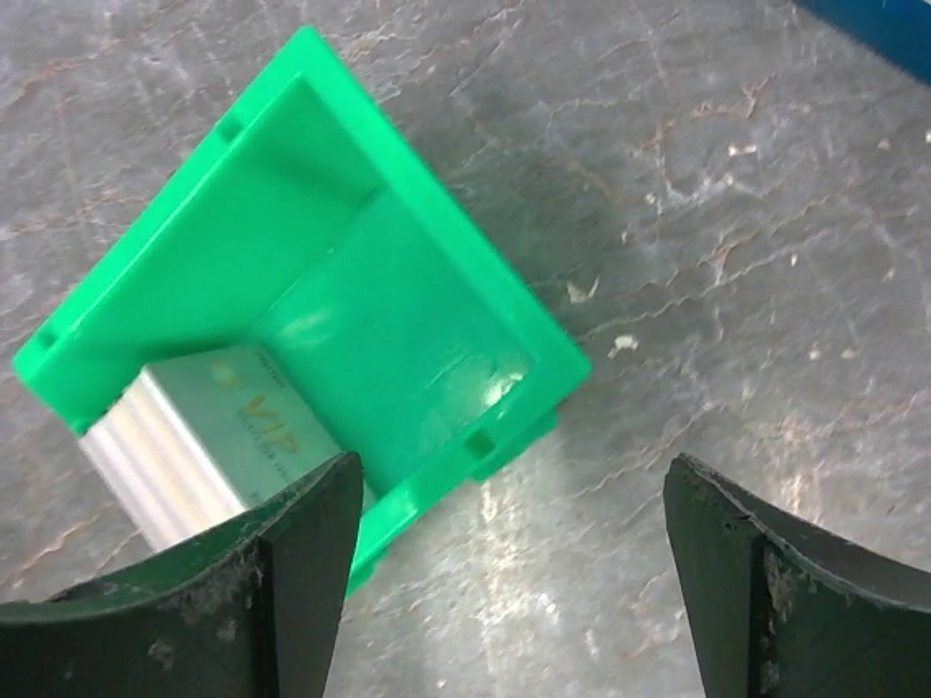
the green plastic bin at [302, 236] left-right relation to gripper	left
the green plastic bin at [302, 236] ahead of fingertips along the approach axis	11.5 centimeters
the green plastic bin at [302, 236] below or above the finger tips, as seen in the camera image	above
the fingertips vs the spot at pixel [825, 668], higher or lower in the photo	higher
